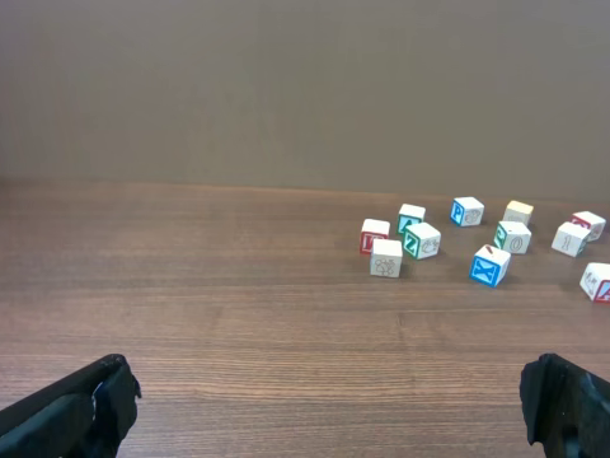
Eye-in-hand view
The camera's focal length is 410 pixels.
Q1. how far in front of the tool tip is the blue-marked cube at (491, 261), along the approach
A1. 11.8 inches

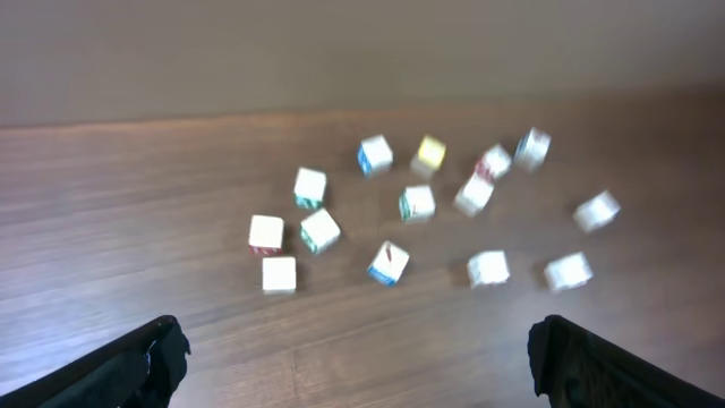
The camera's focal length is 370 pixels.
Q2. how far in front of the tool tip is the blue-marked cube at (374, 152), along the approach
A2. 13.1 inches

